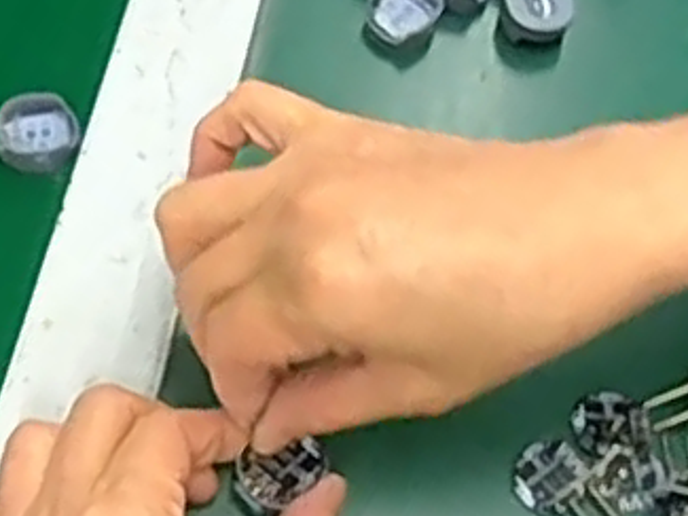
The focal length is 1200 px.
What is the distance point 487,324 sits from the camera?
30.4 cm

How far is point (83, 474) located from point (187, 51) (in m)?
0.185

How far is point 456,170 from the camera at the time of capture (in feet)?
1.047

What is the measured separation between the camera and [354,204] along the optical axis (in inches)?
12.12

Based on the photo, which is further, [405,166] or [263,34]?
[263,34]

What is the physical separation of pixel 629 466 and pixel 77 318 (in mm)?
184

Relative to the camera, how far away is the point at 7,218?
436 mm

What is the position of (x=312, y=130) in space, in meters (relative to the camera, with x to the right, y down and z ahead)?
(-0.009, -0.036, 0.341)

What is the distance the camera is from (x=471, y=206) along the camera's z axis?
1.005 feet

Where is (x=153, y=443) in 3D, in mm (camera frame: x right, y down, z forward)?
(-53, 51, 331)

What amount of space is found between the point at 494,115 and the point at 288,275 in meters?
0.185

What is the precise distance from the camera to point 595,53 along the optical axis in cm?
46.4

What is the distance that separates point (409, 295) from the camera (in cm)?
29.7

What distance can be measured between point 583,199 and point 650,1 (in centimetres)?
19.8

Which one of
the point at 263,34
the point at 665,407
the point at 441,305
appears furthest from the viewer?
the point at 263,34

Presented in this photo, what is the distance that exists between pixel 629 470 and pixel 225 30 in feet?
0.713

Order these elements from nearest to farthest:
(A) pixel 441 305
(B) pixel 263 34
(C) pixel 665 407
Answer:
(A) pixel 441 305
(C) pixel 665 407
(B) pixel 263 34

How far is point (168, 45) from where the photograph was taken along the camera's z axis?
1.463 feet

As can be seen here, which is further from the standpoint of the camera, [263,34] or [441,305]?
[263,34]

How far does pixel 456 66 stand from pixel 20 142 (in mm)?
167

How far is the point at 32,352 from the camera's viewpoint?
387 millimetres

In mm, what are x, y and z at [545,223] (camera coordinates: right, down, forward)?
(51, -9, 304)

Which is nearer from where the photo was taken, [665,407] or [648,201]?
[648,201]
